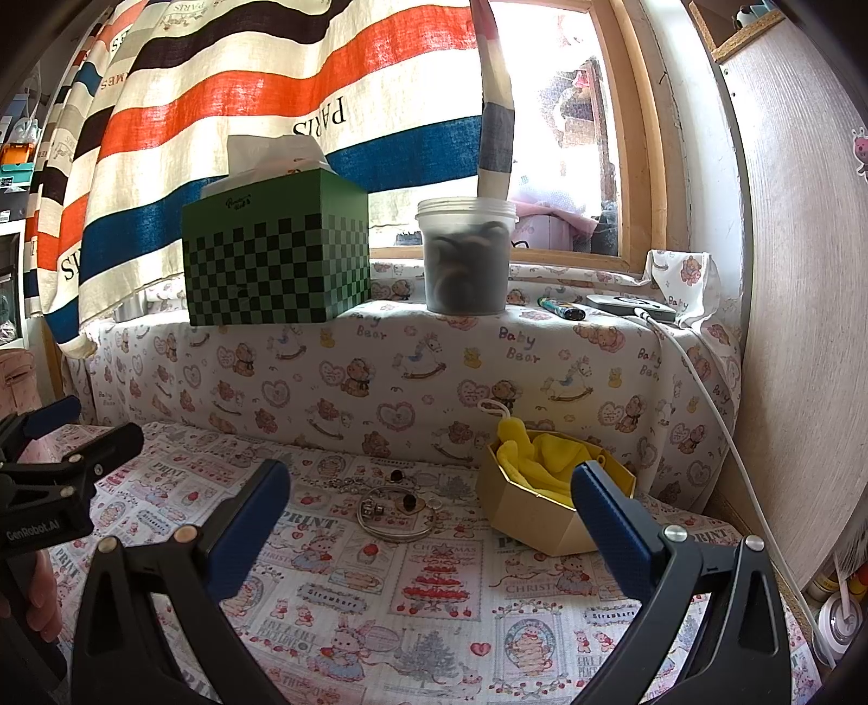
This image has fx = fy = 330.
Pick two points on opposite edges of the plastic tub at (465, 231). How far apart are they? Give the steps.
True span ≈ 7.7 cm
Edge pixels: (423, 256), (509, 256)
Span in the image = 509 − 423 = 86 px
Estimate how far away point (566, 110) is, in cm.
36.9
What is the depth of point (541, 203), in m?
0.411
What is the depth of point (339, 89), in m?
0.269
